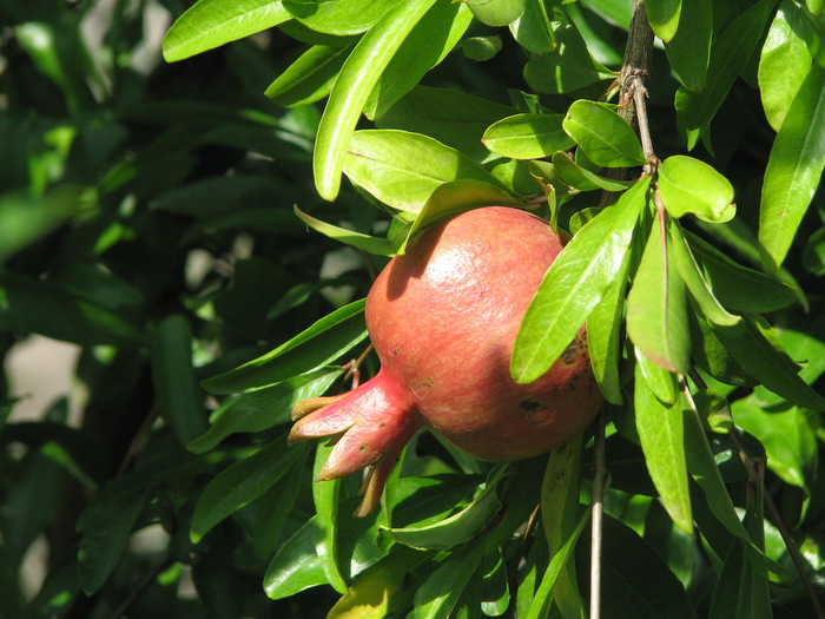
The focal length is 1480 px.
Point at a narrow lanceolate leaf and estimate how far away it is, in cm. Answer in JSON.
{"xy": [576, 285], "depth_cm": 41.3}
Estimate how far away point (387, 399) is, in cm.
44.6
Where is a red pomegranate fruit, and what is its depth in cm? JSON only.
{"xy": [455, 355], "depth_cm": 42.6}
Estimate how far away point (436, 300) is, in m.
0.43
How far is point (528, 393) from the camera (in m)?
0.43
